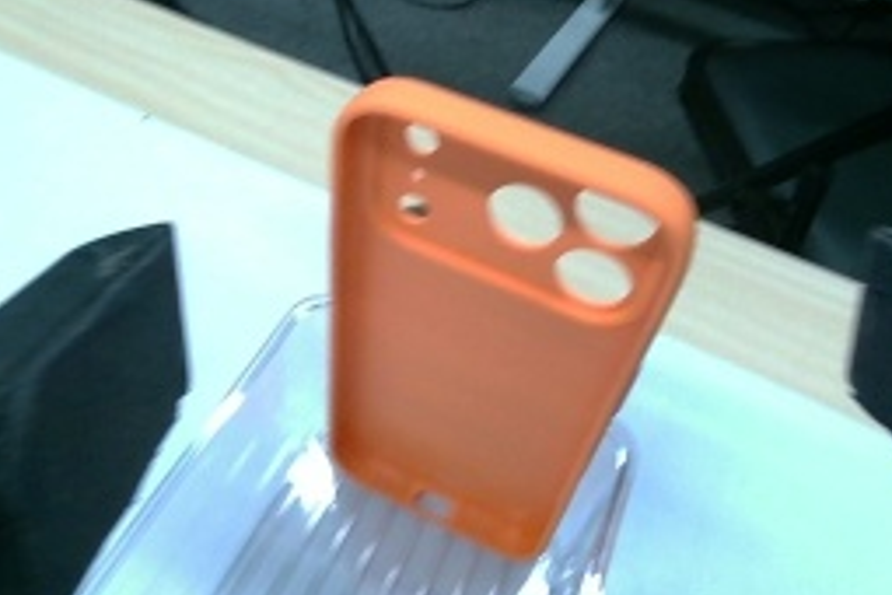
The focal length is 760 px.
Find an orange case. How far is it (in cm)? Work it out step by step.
Pixel: (491, 341)
Endpoints: (334, 246), (629, 384)
Size in the image = √((629 - 334)² + (384 - 246)²) = 326 px
Real size ≈ 7.4 cm
Depth = focal length · real size / size in the image = 760 · 7.4 / 326 = 17.3 cm
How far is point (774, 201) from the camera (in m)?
0.674
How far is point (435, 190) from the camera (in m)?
0.167
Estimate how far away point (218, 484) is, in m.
0.249
